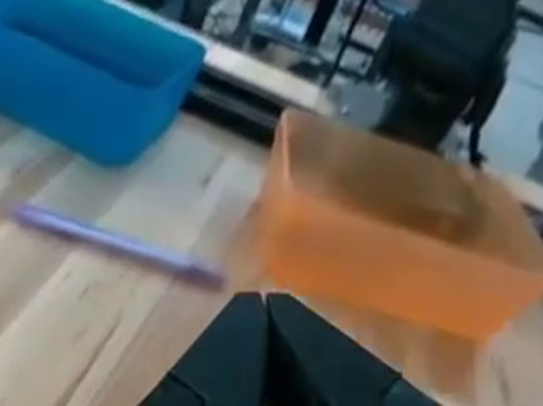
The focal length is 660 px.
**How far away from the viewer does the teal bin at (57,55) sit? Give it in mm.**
427 mm or so.

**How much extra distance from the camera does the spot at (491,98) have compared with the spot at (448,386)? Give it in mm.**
Roughly 116 mm farther from the camera.

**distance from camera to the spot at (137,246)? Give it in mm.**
Its depth is about 395 mm.

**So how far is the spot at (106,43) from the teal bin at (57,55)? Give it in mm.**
It comes to 116 mm.

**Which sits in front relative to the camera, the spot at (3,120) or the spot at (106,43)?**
It looks like the spot at (3,120) is nearer.

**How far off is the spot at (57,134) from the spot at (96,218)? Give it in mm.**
About 87 mm.

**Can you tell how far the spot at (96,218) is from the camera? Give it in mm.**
It's about 407 mm away.

